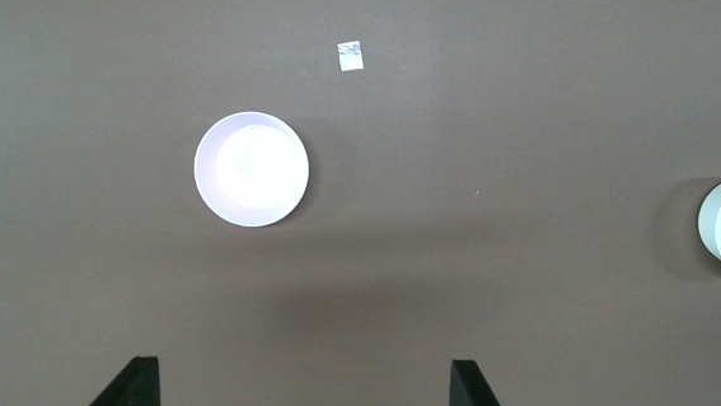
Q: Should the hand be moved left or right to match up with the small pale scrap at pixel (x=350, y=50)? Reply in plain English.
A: Relative to my fingers, the small pale scrap at pixel (x=350, y=50) is on my right.
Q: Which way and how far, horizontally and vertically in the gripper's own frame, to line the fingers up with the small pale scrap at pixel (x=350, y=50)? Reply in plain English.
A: The in-plane displacement from the gripper axis to the small pale scrap at pixel (x=350, y=50) amounts to 0.022 metres to the right and 0.171 metres up.
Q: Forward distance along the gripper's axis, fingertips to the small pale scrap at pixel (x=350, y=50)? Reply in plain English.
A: To be level with the small pale scrap at pixel (x=350, y=50), the gripper must still advance 0.383 metres.
